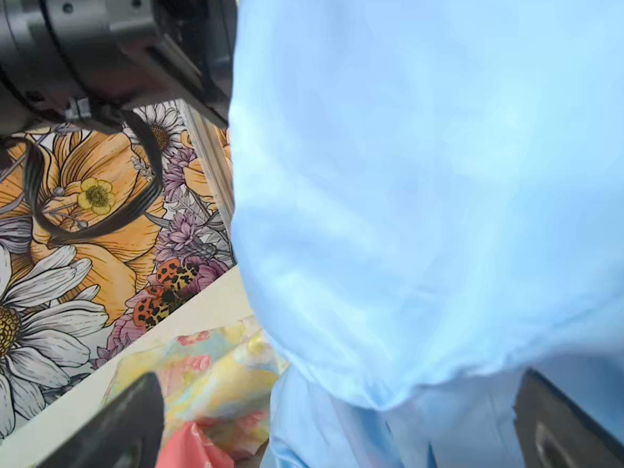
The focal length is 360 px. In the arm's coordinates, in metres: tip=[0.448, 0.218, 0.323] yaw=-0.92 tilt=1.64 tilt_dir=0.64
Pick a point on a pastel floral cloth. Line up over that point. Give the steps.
Pastel floral cloth: pixel (219, 369)
Going straight down, the gripper lands at: (334, 391)
Offset right in the picture ≈ -0.181 m
Offset up in the picture ≈ 0.222 m
Picture right, in the arm's axes = (cos(yaw), sin(yaw)) = (cos(-0.92), sin(-0.92)) = (0.606, -0.796)
Picture up, in the arm's axes = (-sin(yaw), cos(yaw)) = (0.796, 0.606)
Move = offset right · picture right + offset up · picture up = -0.181 · (0.606, -0.796) + 0.222 · (0.796, 0.606) = (0.067, 0.279) m
Target = tip + move = (0.448, 0.218) + (0.067, 0.279) = (0.515, 0.497) m
Distance to move = √(0.067² + 0.279²) = 0.287 m
Already lined up (within 0.02 m)? 0.287 ≥ 0.02, so no
